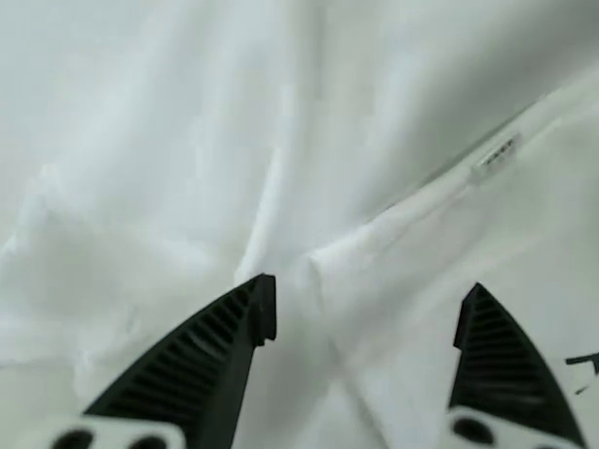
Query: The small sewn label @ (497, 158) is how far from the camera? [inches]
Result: The camera's distance to the small sewn label @ (497, 158) comes out to 5.7 inches.
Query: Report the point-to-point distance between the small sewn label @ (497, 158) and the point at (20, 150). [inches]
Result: Taking depth into account, the small sewn label @ (497, 158) and the point at (20, 150) are 6.5 inches apart.
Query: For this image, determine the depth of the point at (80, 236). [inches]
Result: The range from the camera to the point at (80, 236) is 6.6 inches.
